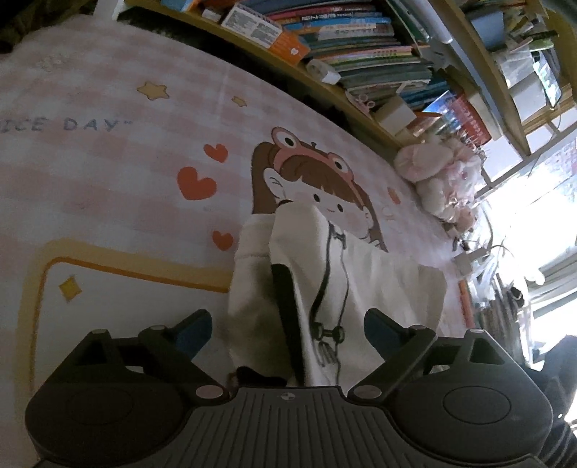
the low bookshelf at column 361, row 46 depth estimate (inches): 15
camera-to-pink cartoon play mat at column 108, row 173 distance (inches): 6
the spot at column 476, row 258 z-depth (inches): 20
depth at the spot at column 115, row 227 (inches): 6
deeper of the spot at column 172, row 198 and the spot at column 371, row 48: spot at column 371, row 48
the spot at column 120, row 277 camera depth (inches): 5
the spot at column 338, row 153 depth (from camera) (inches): 15
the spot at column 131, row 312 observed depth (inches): 5
